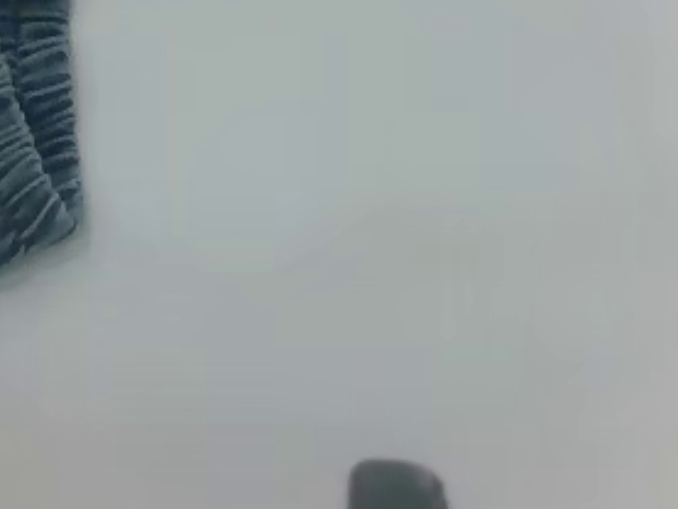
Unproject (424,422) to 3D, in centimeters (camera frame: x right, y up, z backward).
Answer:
(2.5, -4.8, -43.7)

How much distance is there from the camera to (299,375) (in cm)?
44.4

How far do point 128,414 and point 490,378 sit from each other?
0.107 m

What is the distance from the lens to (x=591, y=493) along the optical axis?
42.8cm

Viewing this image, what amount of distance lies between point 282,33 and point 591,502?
0.188 metres

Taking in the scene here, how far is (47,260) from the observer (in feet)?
1.514

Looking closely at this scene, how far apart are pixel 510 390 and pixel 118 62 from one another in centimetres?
17.3

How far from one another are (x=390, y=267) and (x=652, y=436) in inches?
3.59

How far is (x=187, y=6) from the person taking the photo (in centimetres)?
51.2

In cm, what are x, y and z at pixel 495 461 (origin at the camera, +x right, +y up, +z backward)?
(4.4, -5.9, -43.2)

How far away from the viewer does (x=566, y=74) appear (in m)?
0.500

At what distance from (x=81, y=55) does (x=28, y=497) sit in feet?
0.518

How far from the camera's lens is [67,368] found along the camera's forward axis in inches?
17.47

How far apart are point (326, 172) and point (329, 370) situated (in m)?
0.070

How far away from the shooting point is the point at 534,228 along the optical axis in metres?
0.470

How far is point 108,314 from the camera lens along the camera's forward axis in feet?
1.485

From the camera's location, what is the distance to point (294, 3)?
20.22 inches

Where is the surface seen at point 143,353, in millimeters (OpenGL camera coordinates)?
(-59, -30, -446)
